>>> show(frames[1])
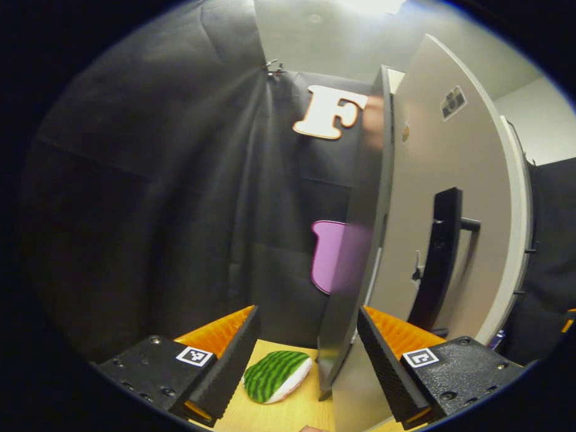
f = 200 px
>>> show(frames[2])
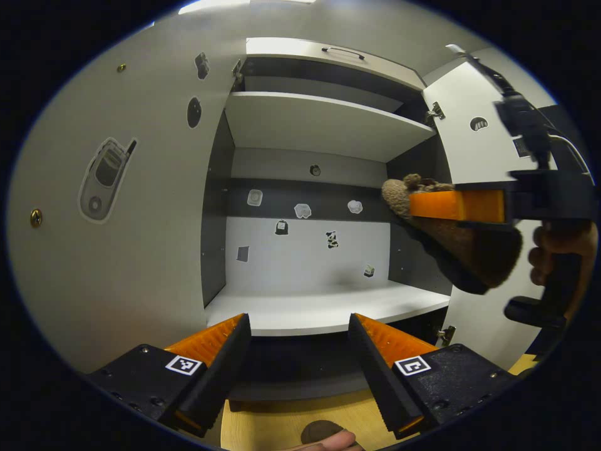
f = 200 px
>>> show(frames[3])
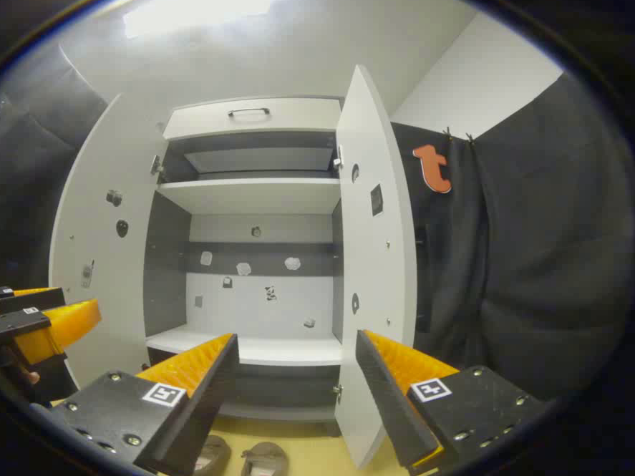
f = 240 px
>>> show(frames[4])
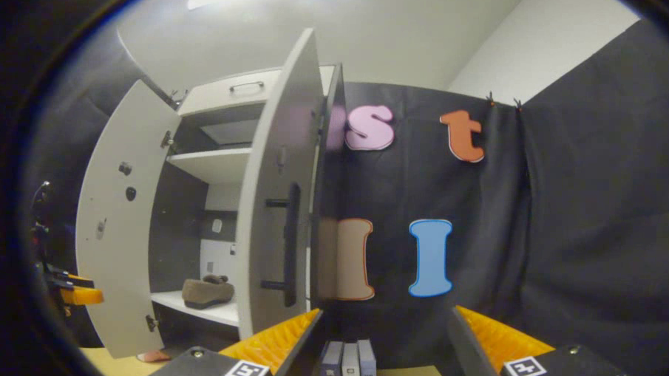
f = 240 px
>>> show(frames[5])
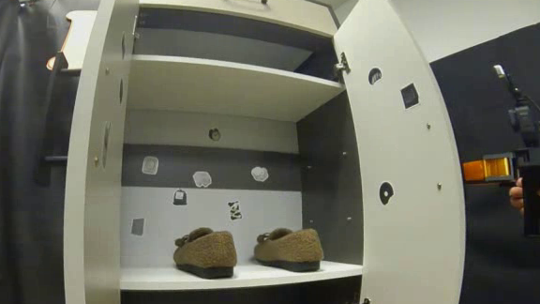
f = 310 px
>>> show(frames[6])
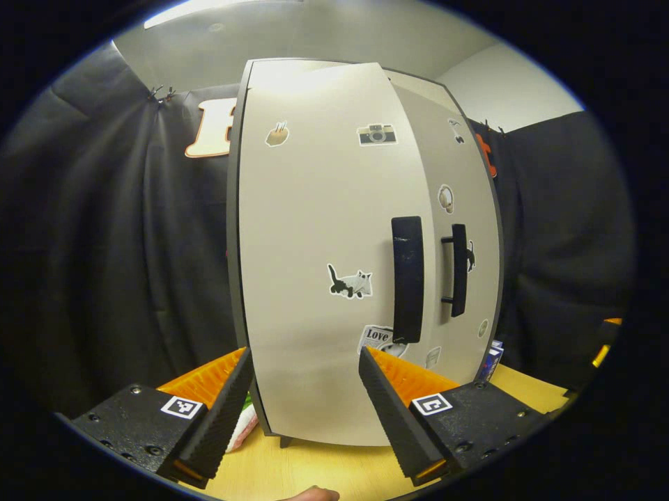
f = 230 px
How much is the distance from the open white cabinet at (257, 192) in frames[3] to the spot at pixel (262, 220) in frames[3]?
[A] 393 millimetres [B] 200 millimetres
[B] 200 millimetres
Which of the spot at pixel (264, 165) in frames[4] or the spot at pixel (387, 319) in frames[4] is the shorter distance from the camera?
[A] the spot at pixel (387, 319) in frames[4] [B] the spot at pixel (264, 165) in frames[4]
[B] the spot at pixel (264, 165) in frames[4]
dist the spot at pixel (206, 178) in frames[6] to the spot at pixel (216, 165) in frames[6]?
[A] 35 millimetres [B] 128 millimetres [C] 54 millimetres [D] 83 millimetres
[C] 54 millimetres
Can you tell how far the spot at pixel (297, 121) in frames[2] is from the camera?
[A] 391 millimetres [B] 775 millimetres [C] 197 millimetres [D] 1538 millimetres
[A] 391 millimetres
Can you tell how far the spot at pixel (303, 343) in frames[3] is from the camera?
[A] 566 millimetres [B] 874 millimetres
[A] 566 millimetres
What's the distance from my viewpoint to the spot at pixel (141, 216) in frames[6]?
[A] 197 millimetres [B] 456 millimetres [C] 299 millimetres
[B] 456 millimetres
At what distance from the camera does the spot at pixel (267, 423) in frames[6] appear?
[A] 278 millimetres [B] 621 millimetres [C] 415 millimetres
[A] 278 millimetres
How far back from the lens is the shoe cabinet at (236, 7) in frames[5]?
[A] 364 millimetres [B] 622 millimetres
[B] 622 millimetres
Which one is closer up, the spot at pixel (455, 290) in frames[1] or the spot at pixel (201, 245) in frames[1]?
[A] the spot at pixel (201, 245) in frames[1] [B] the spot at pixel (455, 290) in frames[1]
[B] the spot at pixel (455, 290) in frames[1]
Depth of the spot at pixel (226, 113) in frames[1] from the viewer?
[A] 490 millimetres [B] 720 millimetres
[A] 490 millimetres
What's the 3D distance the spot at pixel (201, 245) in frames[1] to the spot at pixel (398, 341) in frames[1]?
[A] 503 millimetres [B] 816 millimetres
[A] 503 millimetres
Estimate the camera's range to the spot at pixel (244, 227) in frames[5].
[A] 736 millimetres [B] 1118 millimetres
[A] 736 millimetres
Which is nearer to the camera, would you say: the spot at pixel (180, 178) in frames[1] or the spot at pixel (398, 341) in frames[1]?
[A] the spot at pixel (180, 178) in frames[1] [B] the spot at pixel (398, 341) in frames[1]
[B] the spot at pixel (398, 341) in frames[1]
